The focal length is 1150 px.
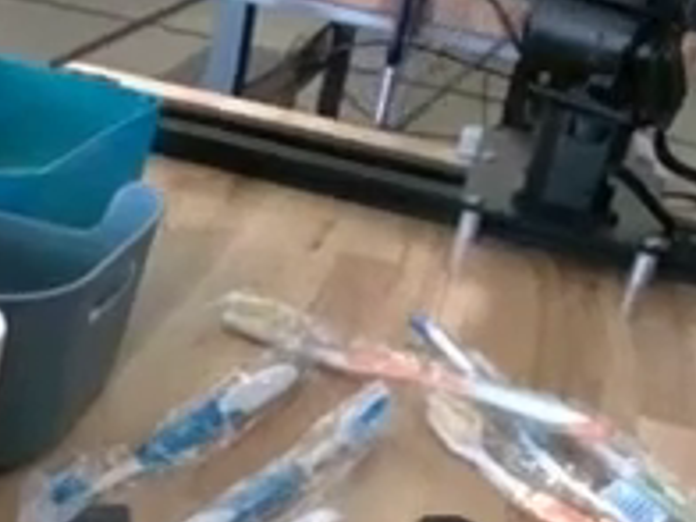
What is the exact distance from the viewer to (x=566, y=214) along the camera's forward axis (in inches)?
30.17

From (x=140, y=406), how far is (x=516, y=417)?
0.551ft

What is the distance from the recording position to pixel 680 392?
0.603 metres

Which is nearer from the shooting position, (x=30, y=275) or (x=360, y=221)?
(x=30, y=275)

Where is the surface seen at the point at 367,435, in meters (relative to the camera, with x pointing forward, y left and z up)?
(0.489, -0.007, -0.074)

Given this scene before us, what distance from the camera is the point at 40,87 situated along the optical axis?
677 millimetres

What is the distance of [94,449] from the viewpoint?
17.14 inches

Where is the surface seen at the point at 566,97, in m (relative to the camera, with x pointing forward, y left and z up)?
(0.747, -0.130, 0.098)

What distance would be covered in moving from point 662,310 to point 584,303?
4.8cm

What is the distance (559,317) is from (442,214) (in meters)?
0.142

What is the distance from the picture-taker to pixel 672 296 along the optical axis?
0.737 meters

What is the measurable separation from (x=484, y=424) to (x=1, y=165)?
346mm

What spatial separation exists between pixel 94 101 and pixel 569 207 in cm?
31.0

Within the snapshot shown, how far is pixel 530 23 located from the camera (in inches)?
29.11

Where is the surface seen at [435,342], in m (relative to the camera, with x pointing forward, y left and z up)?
(0.592, -0.042, -0.042)

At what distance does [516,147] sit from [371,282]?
23.6cm

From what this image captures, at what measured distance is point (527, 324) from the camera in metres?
0.649

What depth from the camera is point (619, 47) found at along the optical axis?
0.705m

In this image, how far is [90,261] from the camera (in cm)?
49.5
